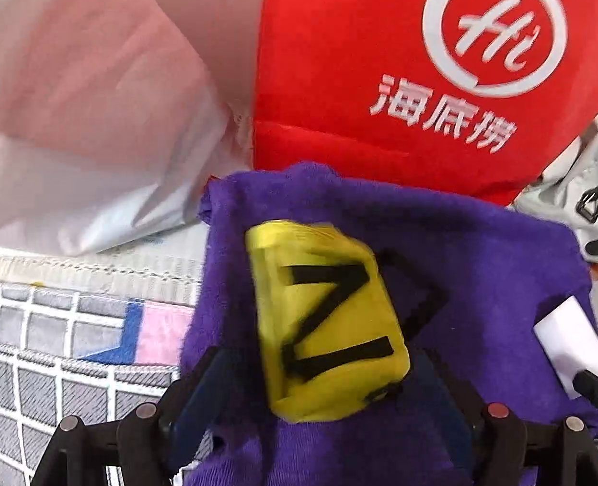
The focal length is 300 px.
The point at (309, 100) is further than the point at (442, 35) by how much?
(A) 105 mm (B) 49 mm
=> B
How far from the camera would you say the point at (353, 78) is?
(A) 286 mm (B) 135 mm
=> B
What depth would a depth sensor at the camera report for the point at (373, 29)?
(A) 204 mm (B) 384 mm (C) 109 mm (D) 58 mm
=> C
Please give distance of the point at (279, 186) from the point at (546, 291).
(A) 121 mm (B) 507 mm (C) 248 mm (D) 59 mm
=> C
So how far away from us is the point at (242, 309) in this picture?
(A) 136 mm (B) 260 mm
=> A
Of the two, the point at (546, 291) and the point at (279, 186), which one is farther back?
(A) the point at (546, 291) (B) the point at (279, 186)
=> A
